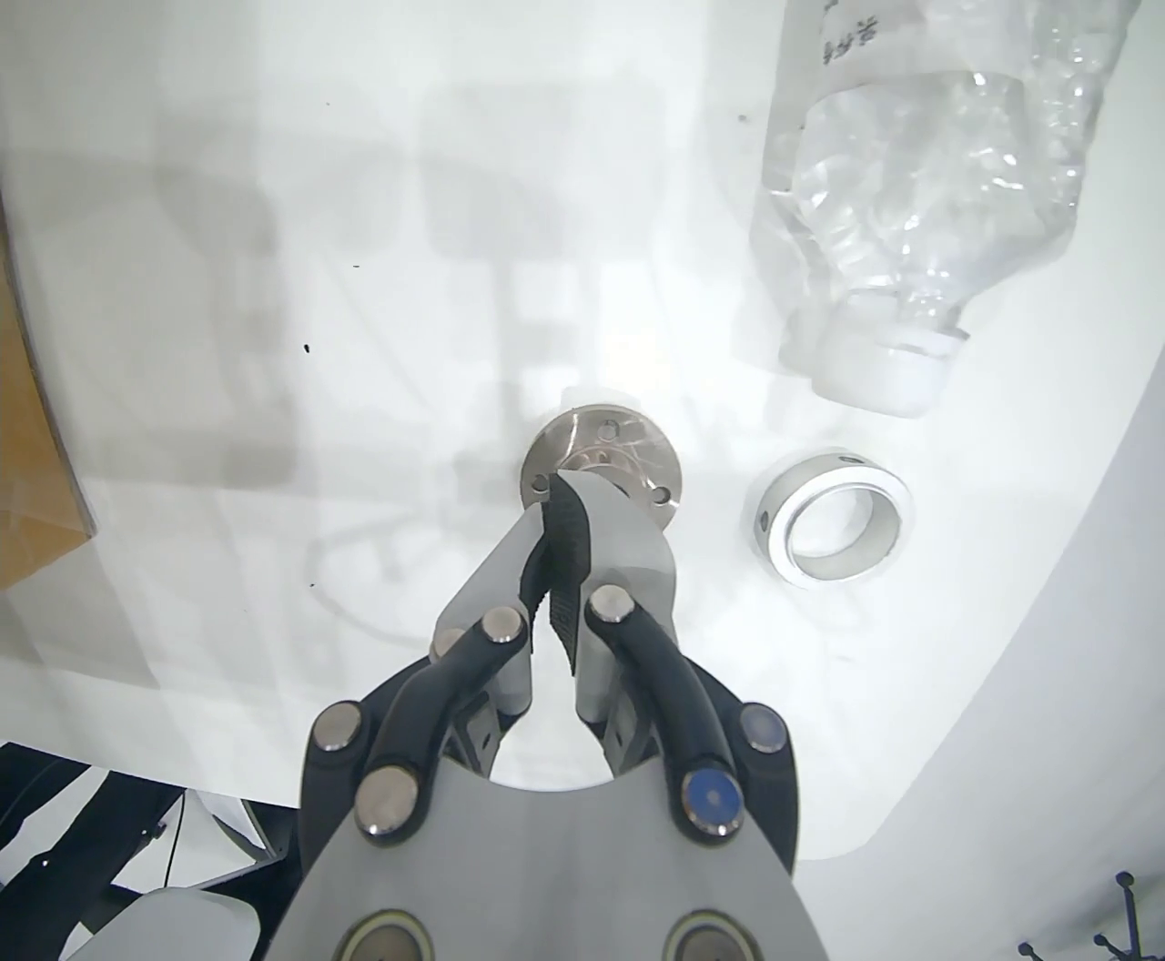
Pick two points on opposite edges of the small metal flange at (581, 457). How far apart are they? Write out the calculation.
Real size ≈ 5.4 cm
Opposite edges: (528, 449), (680, 473)
Size in pixels = √((680 - 528)² + (473 - 449)²) = 154 px
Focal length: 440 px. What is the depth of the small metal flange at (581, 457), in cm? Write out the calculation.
Distance from the camera = focal length × real size / size in pixels = 440 × 5.4 / 154 = 15.4 cm
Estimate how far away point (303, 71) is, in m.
0.117
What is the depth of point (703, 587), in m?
0.180
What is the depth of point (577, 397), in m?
0.152
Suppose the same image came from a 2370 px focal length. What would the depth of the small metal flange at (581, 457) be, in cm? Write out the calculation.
Distance from the camera = focal length × real size / size in pixels = 2370 × 5.4 / 154 = 83.1 cm
